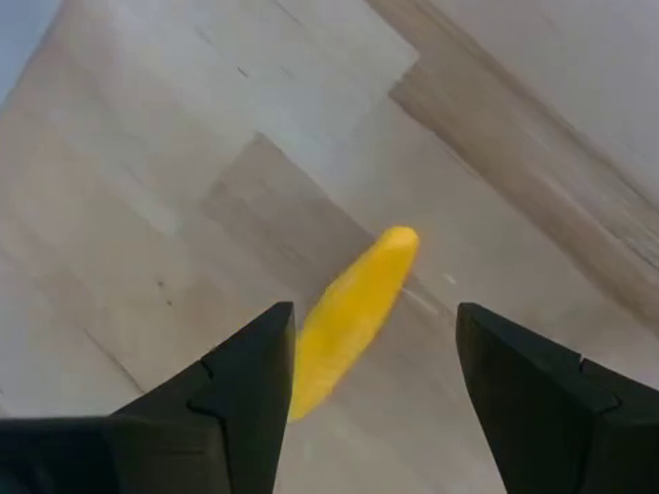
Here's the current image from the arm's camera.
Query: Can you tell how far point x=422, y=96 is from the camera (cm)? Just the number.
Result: 11.7
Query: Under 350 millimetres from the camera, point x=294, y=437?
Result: yes
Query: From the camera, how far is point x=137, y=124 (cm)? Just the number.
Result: 13.2
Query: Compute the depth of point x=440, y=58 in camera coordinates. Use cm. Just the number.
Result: 11.4
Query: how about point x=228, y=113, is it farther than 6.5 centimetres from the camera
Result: yes
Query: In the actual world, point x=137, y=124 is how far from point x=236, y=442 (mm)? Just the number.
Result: 103
